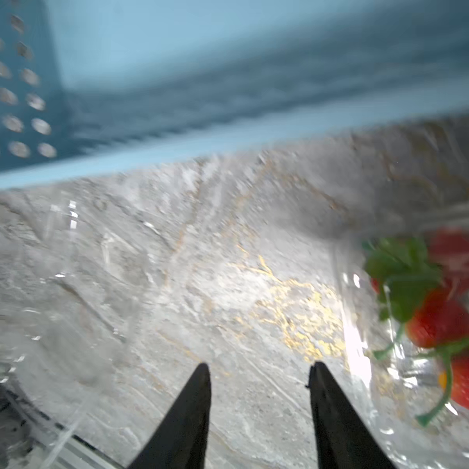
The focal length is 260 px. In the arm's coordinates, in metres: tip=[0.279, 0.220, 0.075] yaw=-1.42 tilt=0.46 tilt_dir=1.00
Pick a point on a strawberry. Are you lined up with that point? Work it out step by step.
Strawberry: pixel (455, 243)
Spot straight below the gripper: (306, 303)
Offset right in the image ≈ 0.071 m
Offset up in the image ≈ 0.041 m
Image right, in the arm's axes = (cos(yaw), sin(yaw)) = (cos(-1.42), sin(-1.42)) = (0.150, -0.989)
Image up, in the arm's axes = (-sin(yaw), cos(yaw)) = (0.989, 0.150)
Move = offset right · image right + offset up · image up = 0.071 · (0.150, -0.989) + 0.041 · (0.989, 0.150) = (0.051, -0.064) m
Goal = tip + move = (0.279, 0.220) + (0.051, -0.064) = (0.330, 0.156) m
Distance to move = √(0.051² + (-0.064)²) = 0.082 m
Lined up (within 0.02 m)? 0.082 ≥ 0.02, so no
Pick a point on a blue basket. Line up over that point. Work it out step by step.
Blue basket: pixel (129, 83)
Spot straight below the gripper: (306, 303)
Offset right in the image ≈ -0.120 m
Offset up in the image ≈ 0.125 m
Image right, in the arm's axes = (cos(yaw), sin(yaw)) = (cos(-1.42), sin(-1.42)) = (0.150, -0.989)
Image up, in the arm's axes = (-sin(yaw), cos(yaw)) = (0.989, 0.150)
Move = offset right · image right + offset up · image up = -0.120 · (0.150, -0.989) + 0.125 · (0.989, 0.150) = (0.106, 0.137) m
Goal = tip + move = (0.279, 0.220) + (0.106, 0.137) = (0.385, 0.357) m
Distance to move = √(0.106² + 0.137²) = 0.173 m
Already lined up (within 0.02 m)? 0.173 ≥ 0.02, so no
